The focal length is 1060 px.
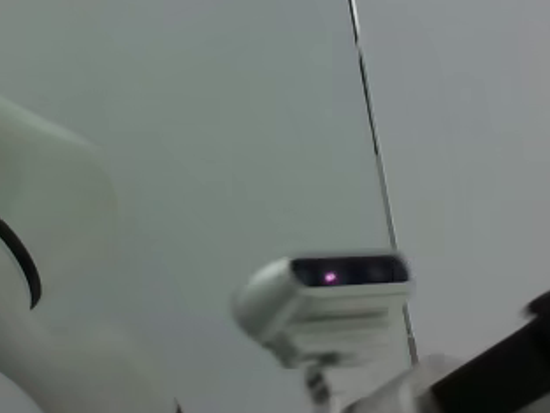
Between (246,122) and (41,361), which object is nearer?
(41,361)

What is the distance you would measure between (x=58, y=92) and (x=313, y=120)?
194 mm

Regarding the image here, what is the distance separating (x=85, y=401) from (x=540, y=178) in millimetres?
421

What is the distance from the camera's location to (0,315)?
0.493 metres

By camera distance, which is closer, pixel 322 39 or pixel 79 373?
pixel 79 373

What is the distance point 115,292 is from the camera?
794 mm

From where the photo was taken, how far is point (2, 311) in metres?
0.493

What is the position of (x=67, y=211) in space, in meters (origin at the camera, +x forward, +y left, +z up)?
(0.510, 0.100, -0.003)

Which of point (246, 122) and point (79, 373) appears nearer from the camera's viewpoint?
point (79, 373)

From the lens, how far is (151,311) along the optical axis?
31.29 inches

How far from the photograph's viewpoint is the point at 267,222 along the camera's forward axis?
31.50 inches

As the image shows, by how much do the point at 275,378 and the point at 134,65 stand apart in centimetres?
25.7

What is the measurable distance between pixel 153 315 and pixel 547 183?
0.305m

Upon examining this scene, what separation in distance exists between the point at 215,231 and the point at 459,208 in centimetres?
18.1

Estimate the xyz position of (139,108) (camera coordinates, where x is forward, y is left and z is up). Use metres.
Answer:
(0.799, 0.102, 0.075)

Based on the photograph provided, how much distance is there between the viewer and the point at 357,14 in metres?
0.808

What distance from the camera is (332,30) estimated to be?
2.645ft

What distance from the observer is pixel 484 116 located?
0.807 meters

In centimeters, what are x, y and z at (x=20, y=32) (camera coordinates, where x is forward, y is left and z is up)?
(79.6, 19.4, 13.3)

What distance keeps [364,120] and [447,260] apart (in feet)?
0.393

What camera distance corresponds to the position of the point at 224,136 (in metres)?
0.801
